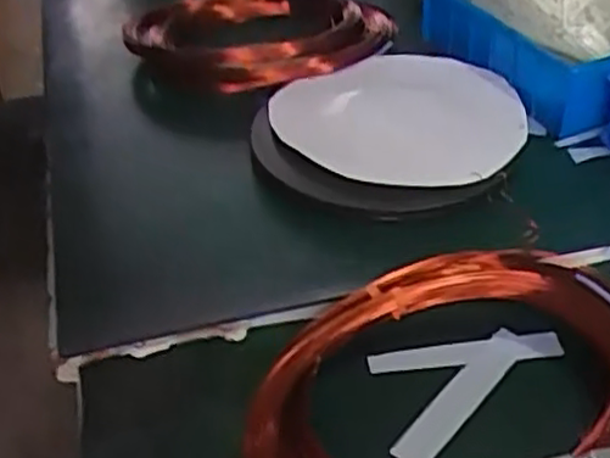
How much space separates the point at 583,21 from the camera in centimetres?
63.1

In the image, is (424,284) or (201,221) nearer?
(424,284)

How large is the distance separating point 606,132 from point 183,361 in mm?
360

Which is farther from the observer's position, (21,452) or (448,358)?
(21,452)

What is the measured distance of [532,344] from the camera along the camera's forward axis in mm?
471

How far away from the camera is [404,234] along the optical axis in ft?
1.72

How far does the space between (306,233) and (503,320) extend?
0.14 metres

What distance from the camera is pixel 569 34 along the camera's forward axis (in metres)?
0.64

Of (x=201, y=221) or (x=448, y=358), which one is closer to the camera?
(x=448, y=358)

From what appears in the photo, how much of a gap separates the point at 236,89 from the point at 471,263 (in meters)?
0.31

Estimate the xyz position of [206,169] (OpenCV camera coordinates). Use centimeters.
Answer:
(-7.6, -4.5, 63.5)

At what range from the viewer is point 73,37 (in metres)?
0.82

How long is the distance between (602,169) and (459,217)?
0.14m

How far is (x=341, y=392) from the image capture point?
0.45 metres

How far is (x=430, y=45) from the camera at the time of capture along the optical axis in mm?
728

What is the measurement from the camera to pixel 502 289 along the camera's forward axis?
0.46 m

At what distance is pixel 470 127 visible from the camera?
1.999ft

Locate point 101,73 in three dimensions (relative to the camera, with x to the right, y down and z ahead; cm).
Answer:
(-19.2, -14.6, 78.3)

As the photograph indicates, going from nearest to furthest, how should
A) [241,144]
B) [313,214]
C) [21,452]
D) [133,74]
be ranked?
1. [313,214]
2. [241,144]
3. [133,74]
4. [21,452]

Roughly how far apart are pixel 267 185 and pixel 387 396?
0.19 metres

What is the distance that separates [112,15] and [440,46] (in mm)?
369

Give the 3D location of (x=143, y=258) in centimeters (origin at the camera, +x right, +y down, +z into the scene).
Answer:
(-11.4, 2.1, 58.3)

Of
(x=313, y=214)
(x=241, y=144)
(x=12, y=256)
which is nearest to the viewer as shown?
(x=313, y=214)
